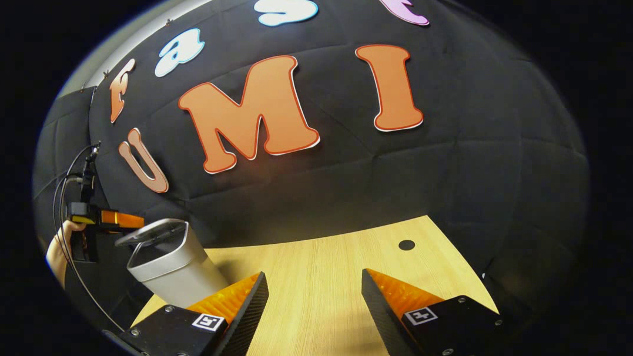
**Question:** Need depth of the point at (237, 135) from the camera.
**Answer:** 493 millimetres.

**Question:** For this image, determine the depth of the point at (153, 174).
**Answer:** 483 millimetres.

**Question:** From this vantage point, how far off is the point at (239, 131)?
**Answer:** 488 millimetres.

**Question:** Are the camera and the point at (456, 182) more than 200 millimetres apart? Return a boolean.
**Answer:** True

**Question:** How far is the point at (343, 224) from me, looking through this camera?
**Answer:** 633 millimetres.

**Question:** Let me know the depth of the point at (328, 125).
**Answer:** 491 millimetres.

